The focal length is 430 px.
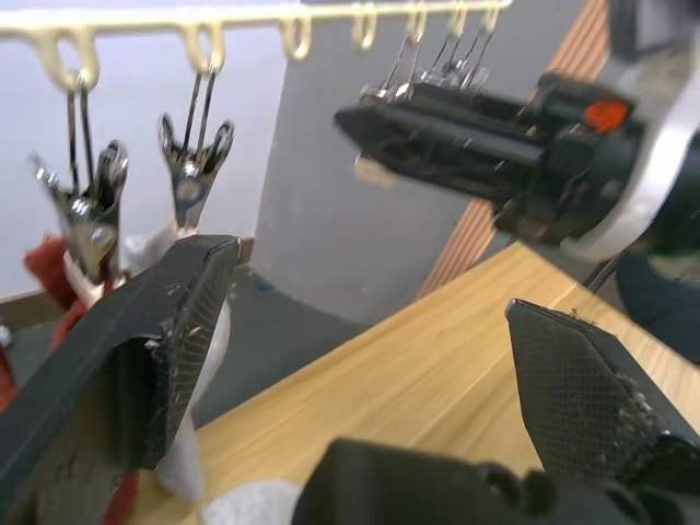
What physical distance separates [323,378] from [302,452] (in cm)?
7.2

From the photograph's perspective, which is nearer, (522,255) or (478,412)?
(478,412)

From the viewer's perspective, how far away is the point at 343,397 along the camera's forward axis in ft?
1.179

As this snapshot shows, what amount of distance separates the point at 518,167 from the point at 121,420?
0.406 ft

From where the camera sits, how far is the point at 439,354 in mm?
410

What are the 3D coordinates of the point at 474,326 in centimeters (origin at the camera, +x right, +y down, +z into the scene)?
(12.8, 6.7, 44.5)

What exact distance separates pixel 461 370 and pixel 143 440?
0.362m

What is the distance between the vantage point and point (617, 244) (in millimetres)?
134

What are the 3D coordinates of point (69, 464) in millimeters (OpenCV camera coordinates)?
(-36, 26, 55)

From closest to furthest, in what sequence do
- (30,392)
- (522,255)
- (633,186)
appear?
(30,392)
(633,186)
(522,255)

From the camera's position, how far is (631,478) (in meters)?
0.062

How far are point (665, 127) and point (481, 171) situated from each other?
0.166ft

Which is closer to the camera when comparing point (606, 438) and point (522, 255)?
point (606, 438)

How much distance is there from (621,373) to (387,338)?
1.173ft

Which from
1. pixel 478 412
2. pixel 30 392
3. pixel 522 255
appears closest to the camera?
pixel 30 392

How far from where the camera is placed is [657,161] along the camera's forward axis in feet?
0.394

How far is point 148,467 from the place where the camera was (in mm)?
70

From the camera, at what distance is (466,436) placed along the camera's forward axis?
0.341 metres

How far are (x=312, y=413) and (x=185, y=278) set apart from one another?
0.294m

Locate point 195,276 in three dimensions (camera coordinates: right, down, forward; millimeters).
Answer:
(-27, 3, 74)

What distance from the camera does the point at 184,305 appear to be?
0.067 meters

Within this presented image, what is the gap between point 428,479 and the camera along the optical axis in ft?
0.140

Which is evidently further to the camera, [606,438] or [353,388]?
[353,388]
